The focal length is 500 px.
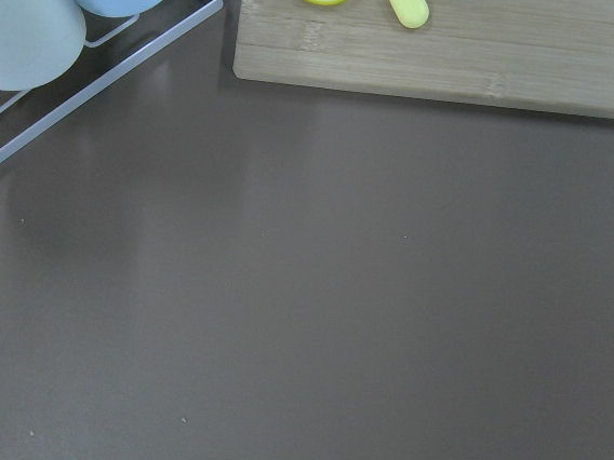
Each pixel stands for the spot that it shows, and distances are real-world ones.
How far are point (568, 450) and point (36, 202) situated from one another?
0.42 m

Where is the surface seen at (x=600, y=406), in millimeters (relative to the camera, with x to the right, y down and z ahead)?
(207, 125, 354)

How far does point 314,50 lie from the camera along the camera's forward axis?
357 millimetres

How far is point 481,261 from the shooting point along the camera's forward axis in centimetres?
36.0

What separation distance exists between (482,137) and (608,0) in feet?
0.43

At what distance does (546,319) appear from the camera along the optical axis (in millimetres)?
357

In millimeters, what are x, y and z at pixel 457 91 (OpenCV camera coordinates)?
(107, -99, 355)

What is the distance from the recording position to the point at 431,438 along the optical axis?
35.6 cm

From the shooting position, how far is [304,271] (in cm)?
36.2

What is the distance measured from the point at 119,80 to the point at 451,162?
0.25 metres

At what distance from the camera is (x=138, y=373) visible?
0.36 metres

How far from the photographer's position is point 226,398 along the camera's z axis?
1.181 feet

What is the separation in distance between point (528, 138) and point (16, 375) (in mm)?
407

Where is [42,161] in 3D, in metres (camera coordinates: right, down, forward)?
(-0.194, -0.050, 0.370)

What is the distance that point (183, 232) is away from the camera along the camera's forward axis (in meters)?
0.36

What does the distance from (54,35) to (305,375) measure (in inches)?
10.30

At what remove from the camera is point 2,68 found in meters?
0.25

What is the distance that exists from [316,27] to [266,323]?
0.704ft
